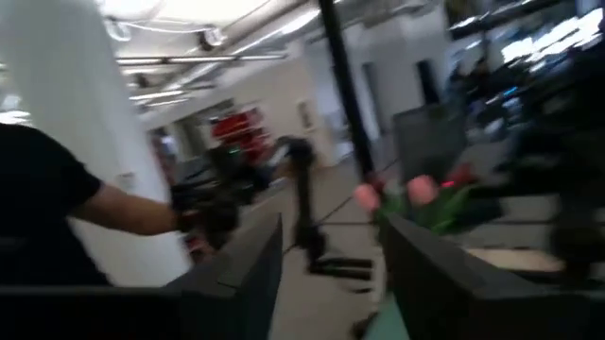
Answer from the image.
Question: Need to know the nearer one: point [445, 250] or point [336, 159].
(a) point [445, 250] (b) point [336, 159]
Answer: a

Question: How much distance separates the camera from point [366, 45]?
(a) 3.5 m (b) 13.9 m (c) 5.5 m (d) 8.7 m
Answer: c

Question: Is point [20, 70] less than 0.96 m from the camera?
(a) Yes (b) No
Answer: b

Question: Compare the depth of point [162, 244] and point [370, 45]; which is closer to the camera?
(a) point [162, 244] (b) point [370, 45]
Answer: a

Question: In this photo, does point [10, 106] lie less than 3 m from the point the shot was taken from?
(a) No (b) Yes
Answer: b

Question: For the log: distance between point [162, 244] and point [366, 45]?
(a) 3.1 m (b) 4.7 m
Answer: b

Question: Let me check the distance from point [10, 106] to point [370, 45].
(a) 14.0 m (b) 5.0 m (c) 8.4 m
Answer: b

